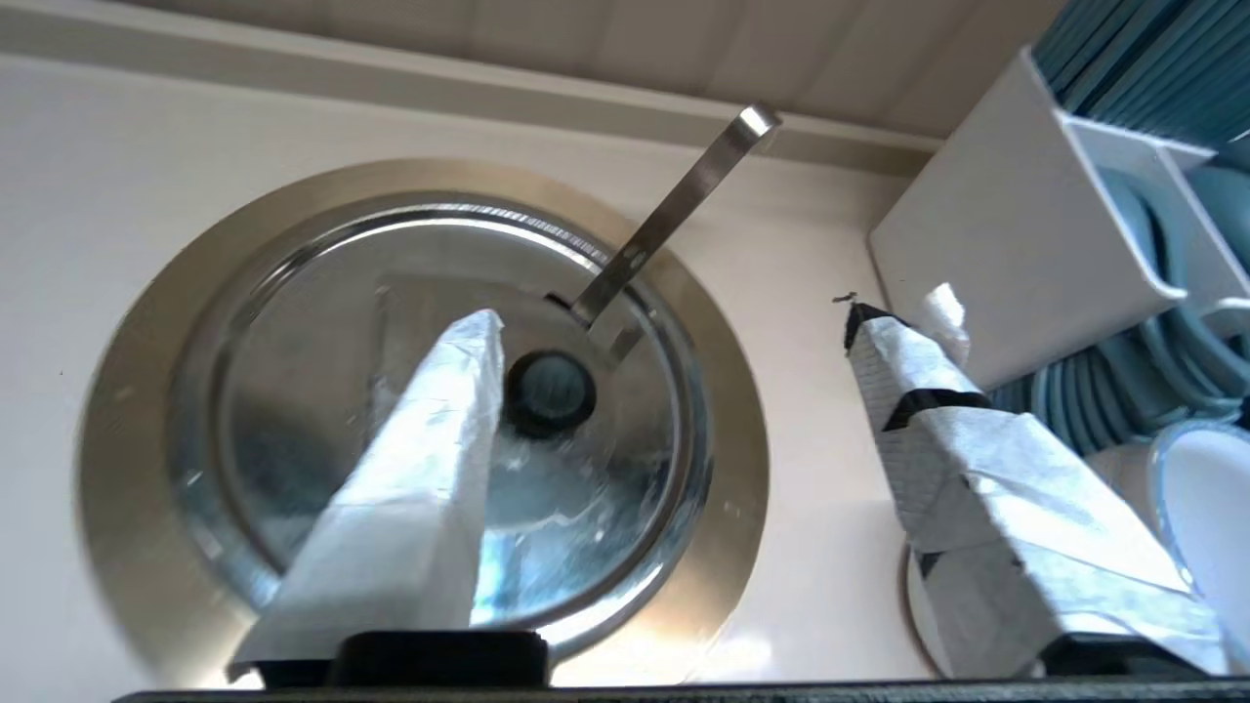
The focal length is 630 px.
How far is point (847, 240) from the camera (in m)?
0.438
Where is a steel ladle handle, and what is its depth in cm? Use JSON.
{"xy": [757, 120], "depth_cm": 26.5}
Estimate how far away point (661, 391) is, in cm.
33.7
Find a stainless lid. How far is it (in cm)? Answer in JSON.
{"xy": [306, 301], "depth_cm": 29.9}
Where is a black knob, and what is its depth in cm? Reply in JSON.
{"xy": [549, 401], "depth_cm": 29.0}
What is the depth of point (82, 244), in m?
0.278
